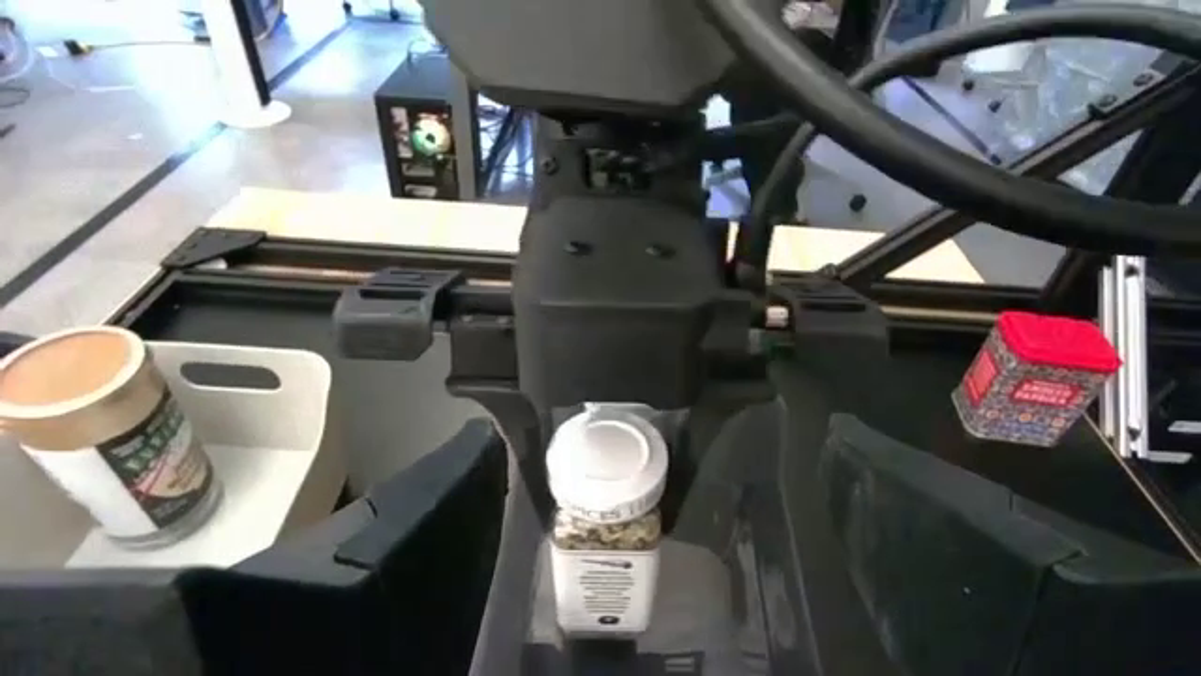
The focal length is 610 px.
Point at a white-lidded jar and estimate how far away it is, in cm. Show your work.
Pixel: (607, 453)
Edge pixels: (554, 520), (659, 520)
Apparent span = 659 - 554 = 105 px
Physical span: about 4.1 cm
Depth = focal length * physical span / apparent span = 610 * 4.1 / 105 = 23.8 cm
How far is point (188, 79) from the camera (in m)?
3.27
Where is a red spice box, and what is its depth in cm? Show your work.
Pixel: (1044, 365)
Edge pixels: (1000, 440), (1072, 319)
Apparent span = sqrt((1072 - 1000)^2 + (440 - 319)^2) = 141 px
Physical span: about 9.2 cm
Depth = focal length * physical span / apparent span = 610 * 9.2 / 141 = 39.8 cm
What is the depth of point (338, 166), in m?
2.62
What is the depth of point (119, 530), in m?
0.31
